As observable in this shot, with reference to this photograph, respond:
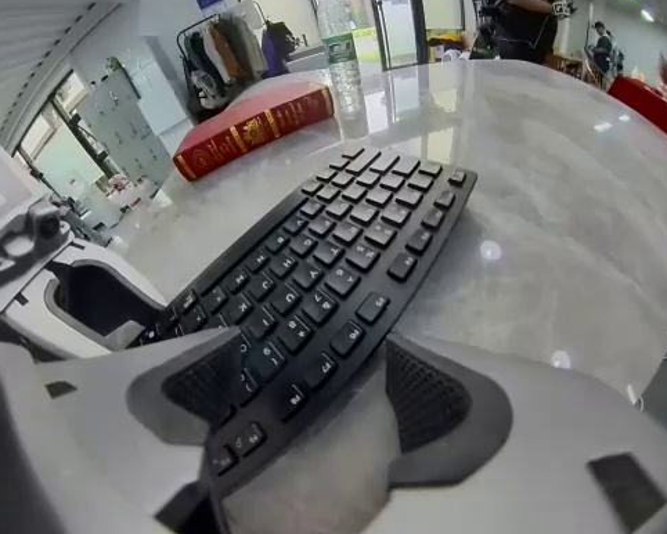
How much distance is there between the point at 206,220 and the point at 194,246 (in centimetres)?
3.8

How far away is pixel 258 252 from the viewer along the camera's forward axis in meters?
0.122

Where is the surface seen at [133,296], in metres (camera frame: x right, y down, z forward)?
(-0.157, 0.030, 0.126)

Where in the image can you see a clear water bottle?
(339, 56)

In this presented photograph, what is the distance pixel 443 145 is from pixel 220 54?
2790 millimetres

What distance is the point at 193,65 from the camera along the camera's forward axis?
1447 millimetres

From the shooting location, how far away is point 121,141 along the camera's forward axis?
168.3cm

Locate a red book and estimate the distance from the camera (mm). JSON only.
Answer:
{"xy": [259, 123], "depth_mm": 255}

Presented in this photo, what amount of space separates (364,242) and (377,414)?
9.0 centimetres

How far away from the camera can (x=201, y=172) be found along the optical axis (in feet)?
0.895

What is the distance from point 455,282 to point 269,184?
20.1 cm

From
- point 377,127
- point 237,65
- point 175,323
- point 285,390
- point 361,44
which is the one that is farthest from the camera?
point 361,44

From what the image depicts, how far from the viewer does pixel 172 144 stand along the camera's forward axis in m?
1.970

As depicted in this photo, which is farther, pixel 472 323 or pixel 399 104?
pixel 399 104

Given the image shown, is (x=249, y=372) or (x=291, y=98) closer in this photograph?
(x=249, y=372)

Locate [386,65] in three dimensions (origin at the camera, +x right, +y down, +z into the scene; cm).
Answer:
(95.7, -312.3, 240.8)

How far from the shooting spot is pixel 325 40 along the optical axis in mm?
268

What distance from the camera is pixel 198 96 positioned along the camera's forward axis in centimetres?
171.0

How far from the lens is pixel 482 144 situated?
174mm
